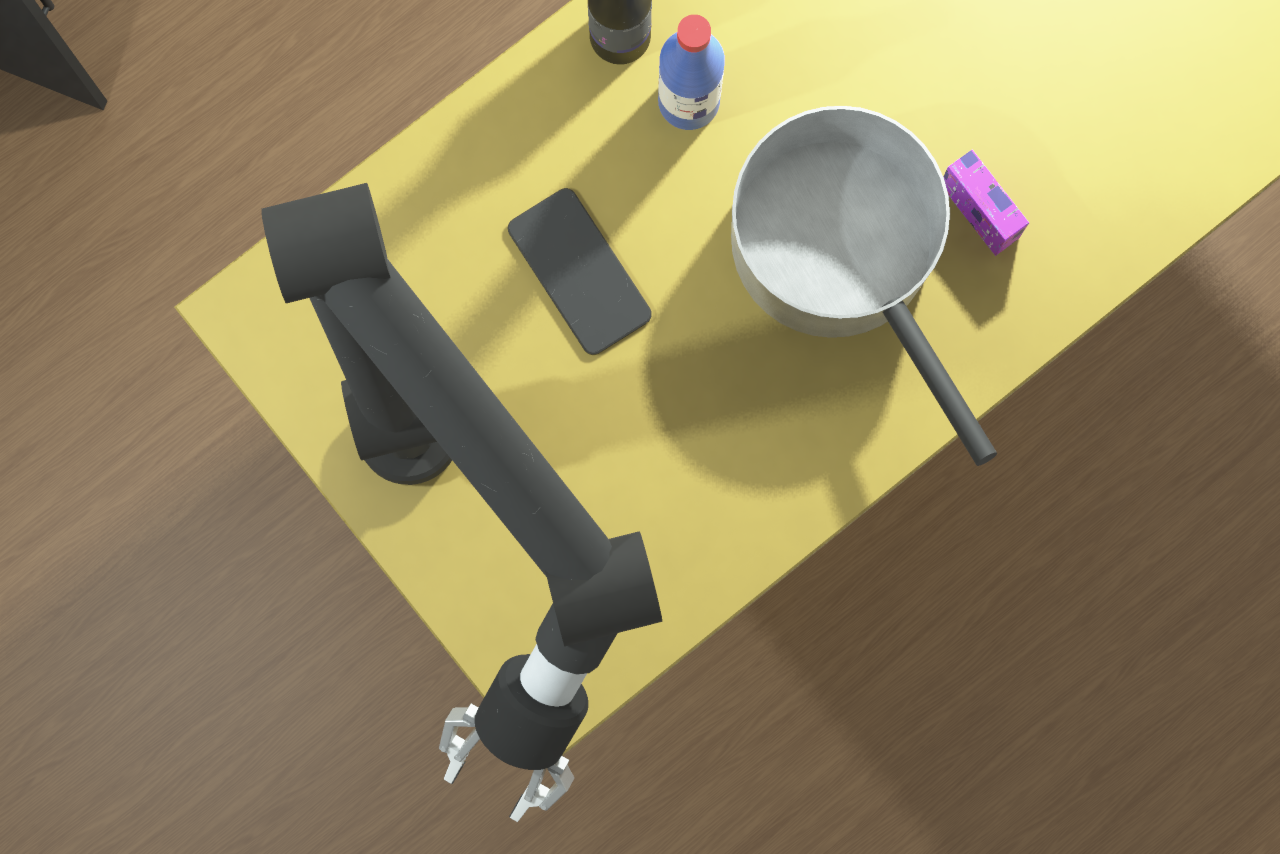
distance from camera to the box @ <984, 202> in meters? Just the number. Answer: 2.55
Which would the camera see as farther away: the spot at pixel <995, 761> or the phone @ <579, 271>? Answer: spot at pixel <995, 761>
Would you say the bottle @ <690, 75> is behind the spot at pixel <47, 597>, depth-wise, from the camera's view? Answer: No
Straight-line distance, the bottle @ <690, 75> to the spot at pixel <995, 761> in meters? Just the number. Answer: 1.29
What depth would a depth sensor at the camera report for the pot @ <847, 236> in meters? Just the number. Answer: 2.61
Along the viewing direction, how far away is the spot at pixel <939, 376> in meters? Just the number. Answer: 2.46
